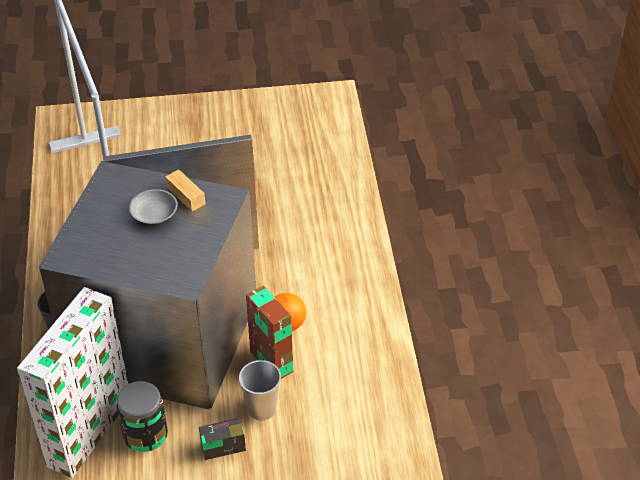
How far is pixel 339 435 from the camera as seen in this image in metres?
2.239

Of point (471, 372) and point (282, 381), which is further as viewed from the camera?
point (471, 372)

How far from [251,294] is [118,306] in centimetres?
25.6

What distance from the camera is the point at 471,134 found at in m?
4.043

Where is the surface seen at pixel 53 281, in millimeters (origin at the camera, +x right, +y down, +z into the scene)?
(-463, 72, 2129)

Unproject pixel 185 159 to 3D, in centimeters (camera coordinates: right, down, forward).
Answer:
(-25.7, -15.4, 234.0)

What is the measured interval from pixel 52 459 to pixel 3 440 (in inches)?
44.43

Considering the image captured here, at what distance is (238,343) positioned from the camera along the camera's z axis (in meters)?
2.387

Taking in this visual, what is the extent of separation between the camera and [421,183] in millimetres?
3884

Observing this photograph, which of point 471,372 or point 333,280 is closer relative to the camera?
point 333,280

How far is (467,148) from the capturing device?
3.996 meters

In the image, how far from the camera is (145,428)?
2161 millimetres

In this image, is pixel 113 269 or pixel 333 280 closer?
pixel 113 269

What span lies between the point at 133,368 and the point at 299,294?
1.296 ft

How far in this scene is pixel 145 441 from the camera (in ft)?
7.180

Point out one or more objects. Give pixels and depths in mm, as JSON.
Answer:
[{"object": "box", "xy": [75, 381], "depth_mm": 2071}]

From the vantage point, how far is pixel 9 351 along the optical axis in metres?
3.430

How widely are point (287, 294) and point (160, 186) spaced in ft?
1.100
